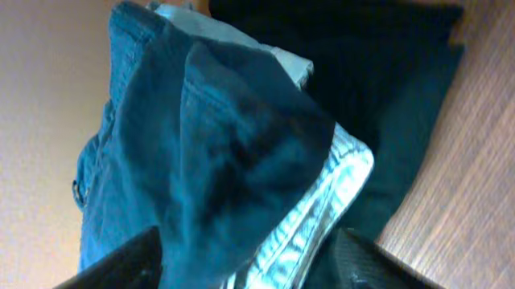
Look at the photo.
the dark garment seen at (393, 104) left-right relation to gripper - right
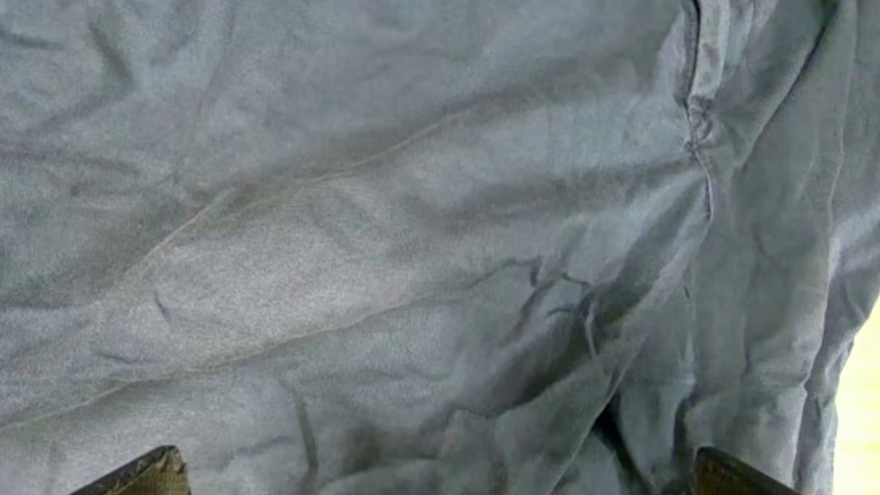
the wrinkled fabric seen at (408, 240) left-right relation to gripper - left
